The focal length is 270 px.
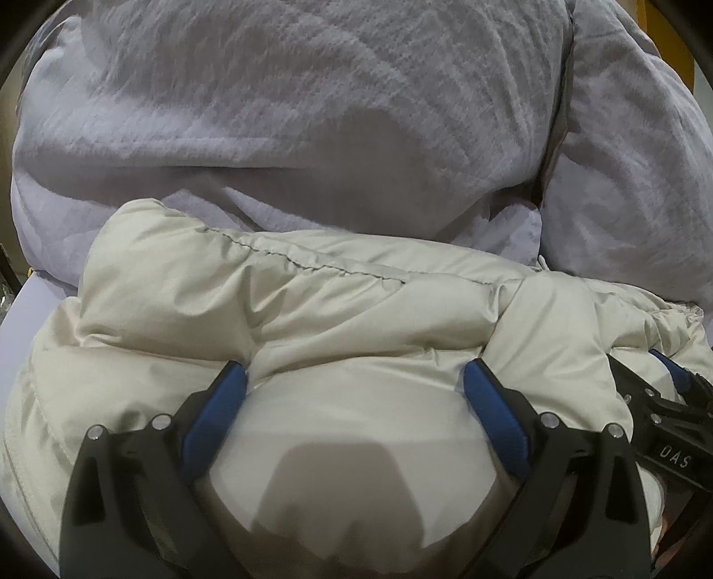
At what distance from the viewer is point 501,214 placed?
178mm

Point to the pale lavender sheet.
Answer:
(26,303)

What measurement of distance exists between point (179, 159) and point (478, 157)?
0.584ft

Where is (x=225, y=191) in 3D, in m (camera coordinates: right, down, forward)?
(-0.077, -0.059, 0.141)

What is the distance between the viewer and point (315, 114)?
0.382ft

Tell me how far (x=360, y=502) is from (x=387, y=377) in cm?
5.1

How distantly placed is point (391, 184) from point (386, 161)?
0.56 inches

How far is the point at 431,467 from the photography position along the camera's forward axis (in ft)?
0.265

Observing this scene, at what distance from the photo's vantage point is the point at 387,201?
154 millimetres

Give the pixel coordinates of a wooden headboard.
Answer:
(669, 40)

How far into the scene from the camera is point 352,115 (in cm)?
11.7

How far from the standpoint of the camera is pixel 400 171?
0.461ft

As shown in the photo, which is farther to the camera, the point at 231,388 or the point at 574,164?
the point at 574,164

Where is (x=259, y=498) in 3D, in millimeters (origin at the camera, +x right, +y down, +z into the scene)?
(-32, 69, 68)

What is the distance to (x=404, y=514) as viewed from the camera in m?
0.068

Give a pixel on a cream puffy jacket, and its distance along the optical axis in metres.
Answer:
(311, 311), 0.107 metres

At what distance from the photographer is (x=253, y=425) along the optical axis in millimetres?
91

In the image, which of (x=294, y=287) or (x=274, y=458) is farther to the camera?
(x=294, y=287)

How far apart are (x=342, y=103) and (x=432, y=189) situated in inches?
2.79
